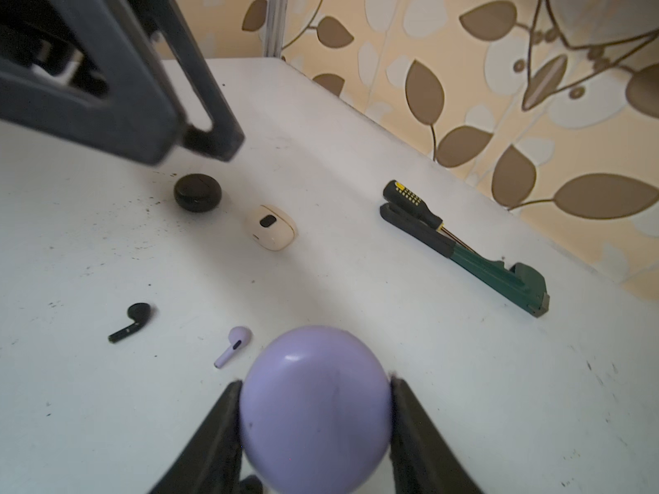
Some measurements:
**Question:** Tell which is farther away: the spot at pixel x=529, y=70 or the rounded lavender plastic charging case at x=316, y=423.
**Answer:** The spot at pixel x=529, y=70.

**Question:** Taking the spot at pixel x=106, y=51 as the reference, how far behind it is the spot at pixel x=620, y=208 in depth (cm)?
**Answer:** 39.0 centimetres.

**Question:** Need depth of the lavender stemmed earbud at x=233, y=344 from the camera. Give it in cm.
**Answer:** 21.3 centimetres.

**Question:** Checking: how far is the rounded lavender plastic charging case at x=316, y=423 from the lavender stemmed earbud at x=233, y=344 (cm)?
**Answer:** 15.0 centimetres.

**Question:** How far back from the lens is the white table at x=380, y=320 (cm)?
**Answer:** 28.1 centimetres.

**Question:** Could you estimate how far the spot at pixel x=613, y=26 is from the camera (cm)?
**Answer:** 37.8 centimetres.

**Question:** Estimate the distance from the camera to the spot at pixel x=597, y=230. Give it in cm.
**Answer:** 47.3 centimetres.

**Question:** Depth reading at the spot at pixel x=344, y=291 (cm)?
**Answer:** 29.0 centimetres.

